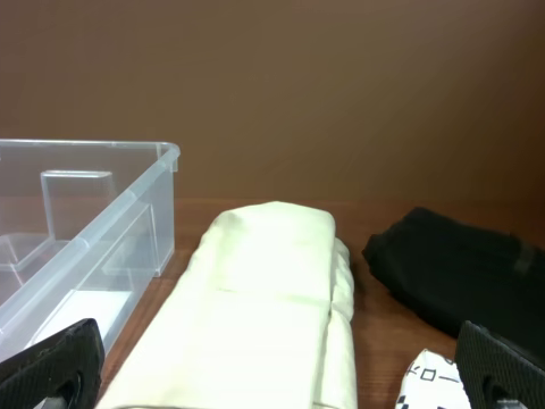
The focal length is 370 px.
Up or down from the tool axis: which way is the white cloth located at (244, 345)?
down
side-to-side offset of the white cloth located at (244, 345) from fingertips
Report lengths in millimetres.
left 35 millimetres
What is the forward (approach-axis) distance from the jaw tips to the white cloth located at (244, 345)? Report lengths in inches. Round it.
about 6 inches
